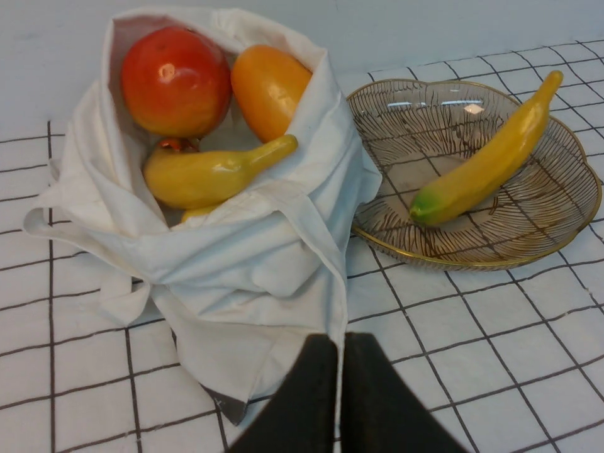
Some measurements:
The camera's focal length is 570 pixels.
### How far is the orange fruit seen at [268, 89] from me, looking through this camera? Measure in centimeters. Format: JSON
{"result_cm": 38.1}

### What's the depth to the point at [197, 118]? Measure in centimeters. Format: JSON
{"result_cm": 39.0}

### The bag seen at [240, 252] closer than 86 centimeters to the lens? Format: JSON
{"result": true}

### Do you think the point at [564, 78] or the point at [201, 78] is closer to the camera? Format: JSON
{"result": "point at [201, 78]"}

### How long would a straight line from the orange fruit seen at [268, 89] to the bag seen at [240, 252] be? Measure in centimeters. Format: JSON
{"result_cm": 11.3}

